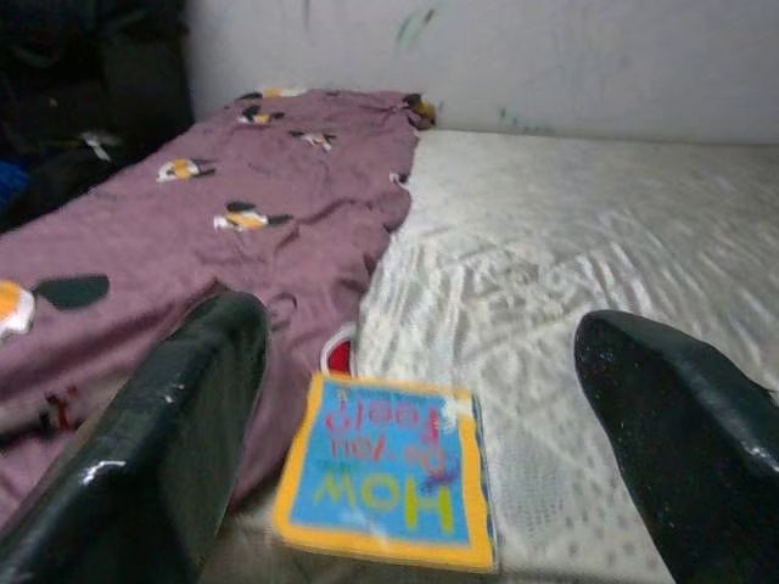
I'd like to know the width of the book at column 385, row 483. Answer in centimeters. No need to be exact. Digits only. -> 16
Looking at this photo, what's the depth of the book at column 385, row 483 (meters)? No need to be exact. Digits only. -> 0.39
